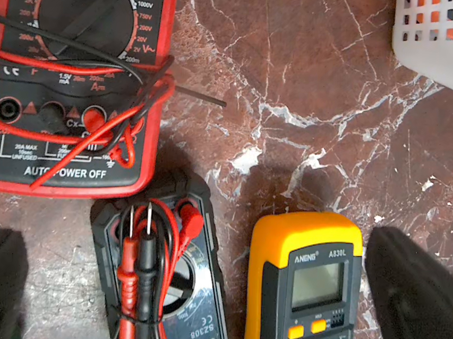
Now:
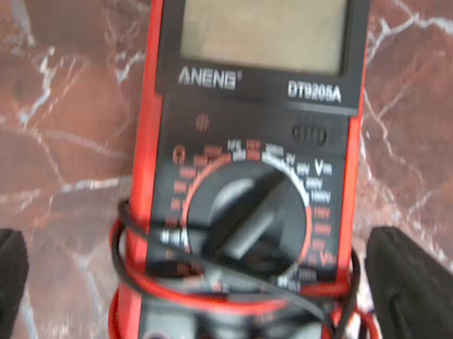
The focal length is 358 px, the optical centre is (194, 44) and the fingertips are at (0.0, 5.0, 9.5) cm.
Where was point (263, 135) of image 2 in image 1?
out of view
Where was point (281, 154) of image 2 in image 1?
out of view
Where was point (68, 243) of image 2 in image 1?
out of view
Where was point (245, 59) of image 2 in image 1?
out of view
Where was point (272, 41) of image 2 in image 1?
out of view
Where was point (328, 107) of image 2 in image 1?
out of view
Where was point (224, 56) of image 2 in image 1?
out of view
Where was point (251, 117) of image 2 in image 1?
out of view
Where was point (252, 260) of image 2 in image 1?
[90, 45]
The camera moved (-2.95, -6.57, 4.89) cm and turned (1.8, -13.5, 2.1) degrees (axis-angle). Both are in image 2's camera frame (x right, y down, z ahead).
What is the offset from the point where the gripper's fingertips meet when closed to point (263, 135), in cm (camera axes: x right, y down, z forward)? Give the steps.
Same point in image 1: out of view, so can't triangulate
Depth ≈ 13.3 cm
Right of the camera ≈ 2.6 cm
Down from the camera ≈ 3.2 cm
From the fingertips = (right, down, depth) - fingertips = (2.6, 3.2, 13.3) - (0.0, 5.0, 9.5) = (2.6, -1.8, 3.8) cm
Would closing now pinch that exact spot? no
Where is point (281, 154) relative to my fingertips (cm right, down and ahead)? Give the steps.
Same point in image 1: out of view, so can't triangulate
Depth ≈ 13.3 cm
Right of the camera ≈ 3.3 cm
Down from the camera ≈ 3.8 cm
From the fingertips = (right, down, depth) - fingertips = (3.3, 3.8, 13.3) - (0.0, 5.0, 9.5) = (3.3, -1.2, 3.8) cm
Would closing now pinch that exact spot? no
